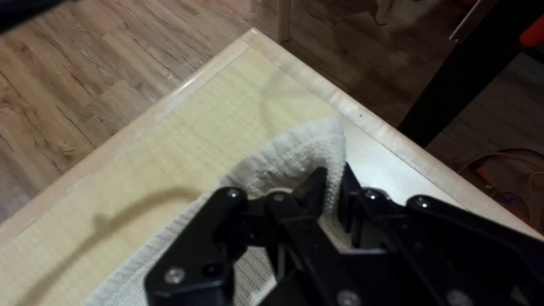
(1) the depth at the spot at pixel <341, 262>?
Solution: 3.3 inches
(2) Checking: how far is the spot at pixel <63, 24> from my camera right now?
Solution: 54.5 inches
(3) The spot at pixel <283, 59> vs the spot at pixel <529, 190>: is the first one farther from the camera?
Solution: Nope
